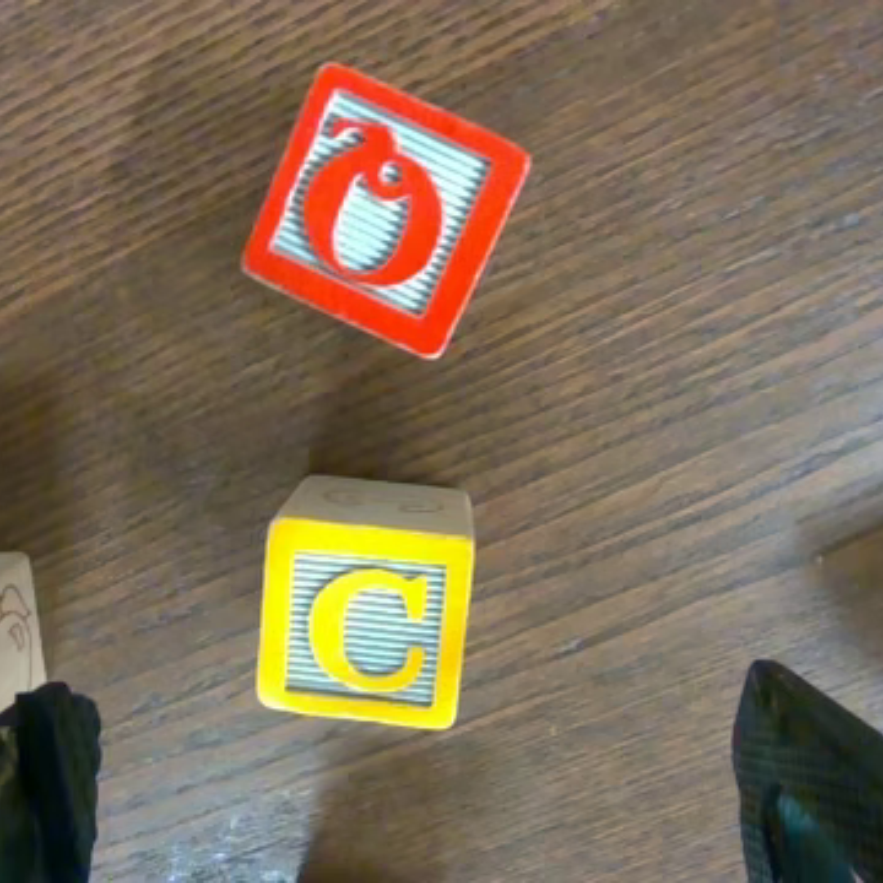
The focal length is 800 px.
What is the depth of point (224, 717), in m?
0.152
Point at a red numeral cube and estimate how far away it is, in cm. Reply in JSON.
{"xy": [396, 182], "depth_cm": 10.5}
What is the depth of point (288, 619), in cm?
11.6
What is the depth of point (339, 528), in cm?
11.3
